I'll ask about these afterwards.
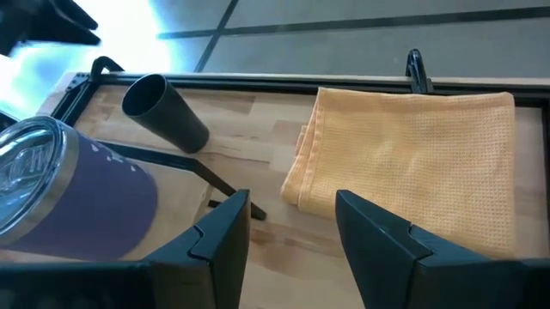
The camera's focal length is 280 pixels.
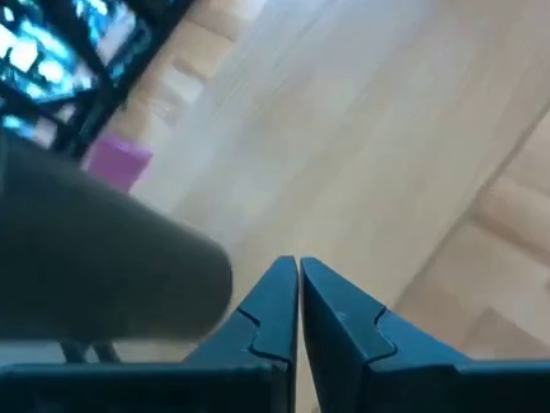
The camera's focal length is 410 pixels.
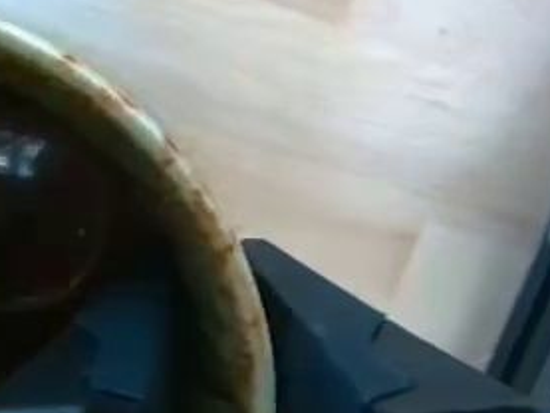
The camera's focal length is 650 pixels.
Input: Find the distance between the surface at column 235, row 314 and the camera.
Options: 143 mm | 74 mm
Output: 74 mm
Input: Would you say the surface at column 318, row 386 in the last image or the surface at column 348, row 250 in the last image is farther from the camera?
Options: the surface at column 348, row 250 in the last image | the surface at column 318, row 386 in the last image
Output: the surface at column 348, row 250 in the last image
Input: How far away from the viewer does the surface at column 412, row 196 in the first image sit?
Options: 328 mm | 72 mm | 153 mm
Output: 328 mm
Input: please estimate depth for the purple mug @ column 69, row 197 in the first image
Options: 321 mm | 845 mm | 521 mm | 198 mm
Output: 198 mm
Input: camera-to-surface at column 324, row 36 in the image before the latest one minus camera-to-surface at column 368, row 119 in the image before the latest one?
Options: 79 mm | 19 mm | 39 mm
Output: 39 mm
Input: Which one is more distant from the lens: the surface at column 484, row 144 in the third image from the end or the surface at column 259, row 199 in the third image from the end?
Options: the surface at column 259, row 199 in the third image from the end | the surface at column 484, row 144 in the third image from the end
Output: the surface at column 259, row 199 in the third image from the end
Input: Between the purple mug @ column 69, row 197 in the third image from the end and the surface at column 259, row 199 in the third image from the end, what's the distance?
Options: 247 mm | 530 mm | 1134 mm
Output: 247 mm
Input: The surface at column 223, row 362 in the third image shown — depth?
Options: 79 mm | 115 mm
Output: 79 mm
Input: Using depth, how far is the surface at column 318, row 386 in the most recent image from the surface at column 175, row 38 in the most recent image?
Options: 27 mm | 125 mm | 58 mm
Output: 125 mm
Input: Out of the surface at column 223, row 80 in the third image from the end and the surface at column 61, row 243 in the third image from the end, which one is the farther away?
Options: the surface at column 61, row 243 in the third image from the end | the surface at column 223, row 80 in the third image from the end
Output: the surface at column 223, row 80 in the third image from the end
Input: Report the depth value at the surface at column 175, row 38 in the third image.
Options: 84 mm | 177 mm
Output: 177 mm
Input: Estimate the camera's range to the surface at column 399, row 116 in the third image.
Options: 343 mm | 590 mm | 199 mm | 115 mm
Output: 199 mm
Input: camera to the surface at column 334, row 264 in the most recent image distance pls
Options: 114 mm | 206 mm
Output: 206 mm
